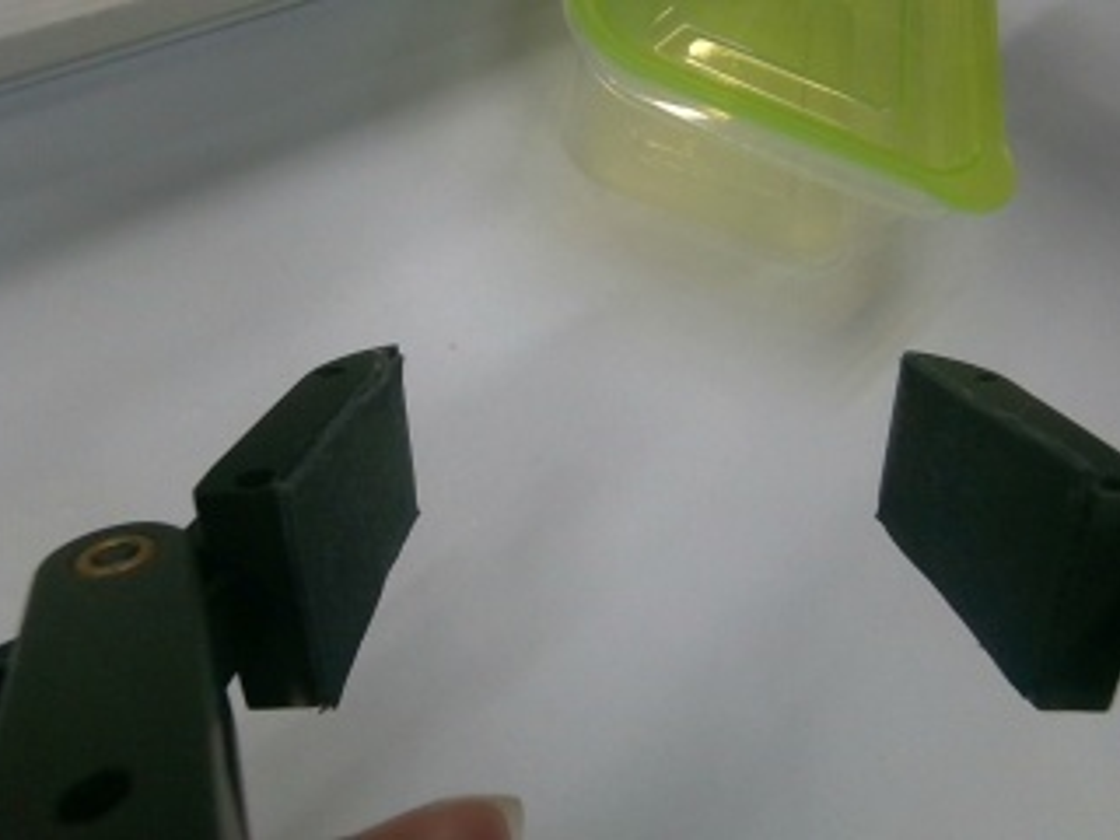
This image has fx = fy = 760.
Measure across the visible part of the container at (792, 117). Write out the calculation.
Actual size ≈ 11.3 cm
Opposite edges: (565, 127), (1002, 127)
Size in pixels = 1002 - 565 = 437 px
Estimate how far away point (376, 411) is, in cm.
9.2
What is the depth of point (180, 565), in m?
0.069
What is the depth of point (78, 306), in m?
0.156
